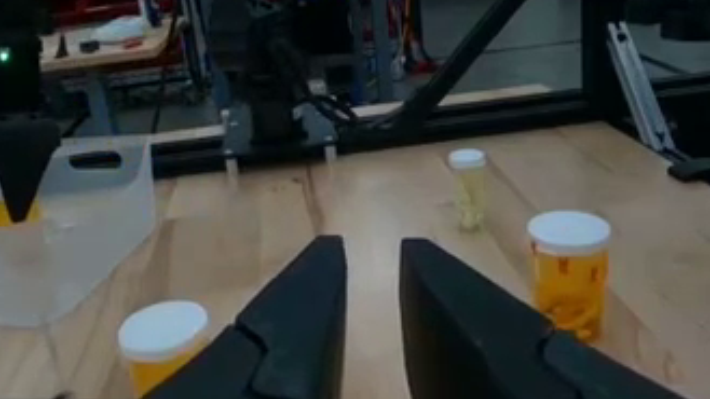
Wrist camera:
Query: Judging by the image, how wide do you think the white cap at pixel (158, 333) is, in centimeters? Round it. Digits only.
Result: 4
